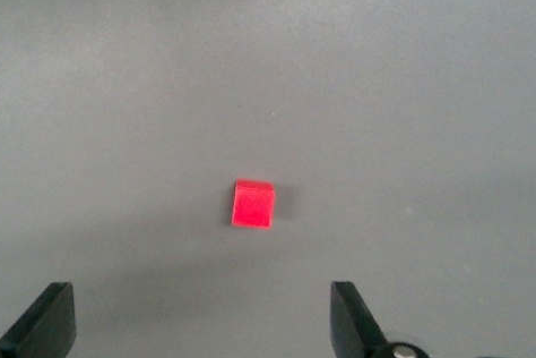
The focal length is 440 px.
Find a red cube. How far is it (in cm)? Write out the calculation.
Pixel: (253, 209)
Edges: (251, 226), (256, 181)
Size in the image = sqrt((256 - 251)^2 + (226 - 181)^2) = 45 px
Physical size: about 4.2 cm
Distance from the camera = focal length * physical size / size in the image = 440 * 4.2 / 45 = 41.1 cm
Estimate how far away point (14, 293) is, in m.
0.455
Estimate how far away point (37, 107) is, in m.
0.428
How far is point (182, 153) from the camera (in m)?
0.427
